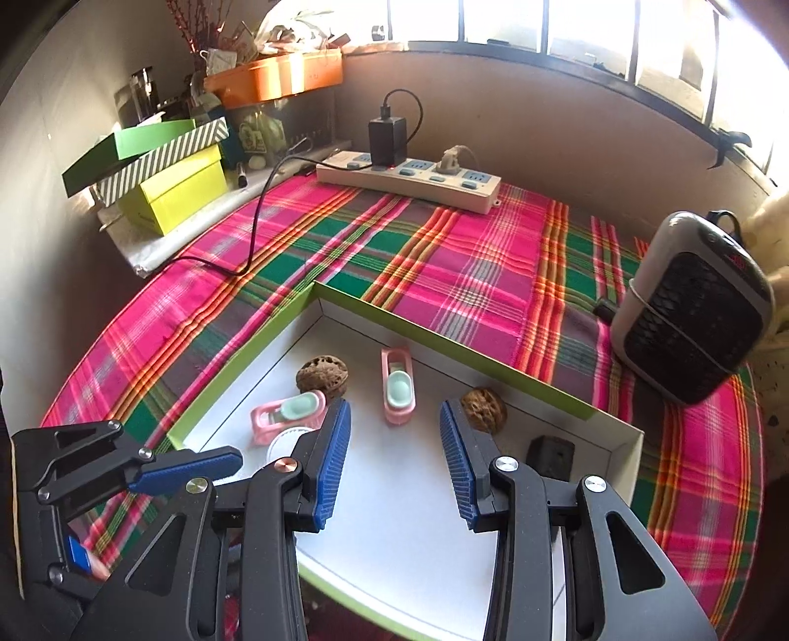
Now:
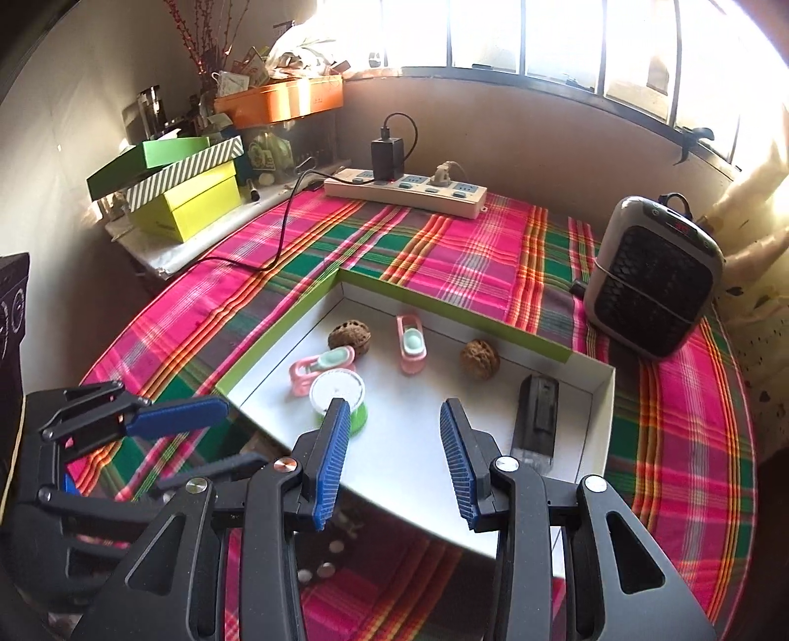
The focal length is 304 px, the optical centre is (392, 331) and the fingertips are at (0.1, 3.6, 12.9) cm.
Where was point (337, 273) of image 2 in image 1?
[314, 287]
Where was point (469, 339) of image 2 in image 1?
[471, 384]
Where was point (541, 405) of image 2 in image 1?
[552, 471]
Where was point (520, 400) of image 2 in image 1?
[528, 458]
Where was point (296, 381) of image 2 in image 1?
[258, 432]
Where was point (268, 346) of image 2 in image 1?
[233, 376]
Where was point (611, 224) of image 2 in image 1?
[656, 243]
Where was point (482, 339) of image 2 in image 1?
[486, 388]
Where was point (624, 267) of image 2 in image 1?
[667, 300]
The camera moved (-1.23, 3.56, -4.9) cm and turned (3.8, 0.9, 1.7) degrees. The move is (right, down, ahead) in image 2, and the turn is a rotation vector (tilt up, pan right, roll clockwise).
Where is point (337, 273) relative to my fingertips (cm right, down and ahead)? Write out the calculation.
Same point in image 1: (314, 287)
Lens distortion: small
With the camera's turn undone = (314, 287) rotated by (-3.8, -0.9, -1.7) degrees = (308, 310)
Parallax in y = 310 - 273 = 37 px
Pixels from centre = 310 - 331 = -21 px
Depth = (focal length * move down - pixels from centre * move ahead) / parallax = (304 * 3.56 - (-21) * (-4.9)) / 37 = (1082.24 - 102.9) / 37 = 979.34 / 37 = 26.5 cm
Right of the camera = (x - centre x) * depth / focal length = (337 - 392) * 26.5 / 304 = -4.8 cm
Down from the camera = (y - centre y) * depth / focal length = (273 - 331) * 26.5 / 304 = -5.1 cm
Offset = (right, down, depth) - fingertips = (-4.8, -5.1, 26.5) - (0.1, 3.6, 12.9) = (-4.9, -8.7, 13.6) cm
Is that point where the fingertips would close? no
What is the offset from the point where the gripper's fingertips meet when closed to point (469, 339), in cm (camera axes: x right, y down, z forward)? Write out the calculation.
Same point in image 1: (471, 384)
Lens distortion: small
With the camera's turn undone = (471, 384) rotated by (-3.8, -0.9, -1.7) degrees = (469, 402)
Parallax in y = 402 - 339 = 63 px
Pixels from centre = 402 - 331 = 71 px
Depth = (focal length * move down - pixels from centre * move ahead) / parallax = (304 * 3.56 - 71 * (-4.9)) / 63 = (1082.24 - (-347.9)) / 63 = 1430.14 / 63 = 22.7 cm
Right of the camera ≈ 5.9 cm
Down from the camera ≈ 0.7 cm
Offset = (right, down, depth) - fingertips = (5.9, 0.7, 22.7) - (0.1, 3.6, 12.9) = (5.8, -2.9, 9.8) cm
Is that point where the fingertips would close? no
